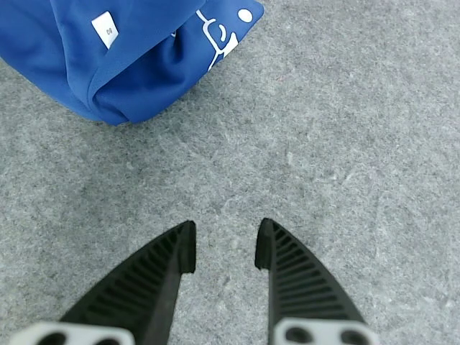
How long does the little white tag near [105, 27] measure from end to end?
1.6 cm.
Can the hand, opened 2.4 cm, get around the little white tag near [105, 27]? Yes or no?
Yes.
